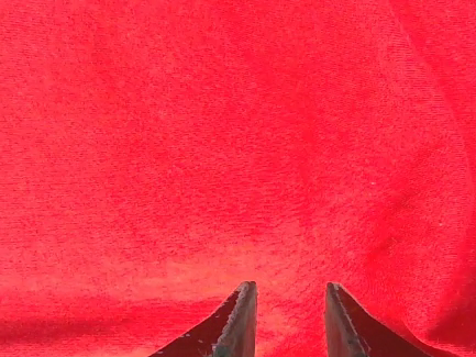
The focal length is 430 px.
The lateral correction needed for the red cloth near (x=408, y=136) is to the right.
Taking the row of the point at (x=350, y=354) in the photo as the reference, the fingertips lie above it.
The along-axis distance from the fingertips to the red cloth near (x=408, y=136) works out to 0.054 m.
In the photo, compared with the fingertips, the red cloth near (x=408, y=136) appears higher.
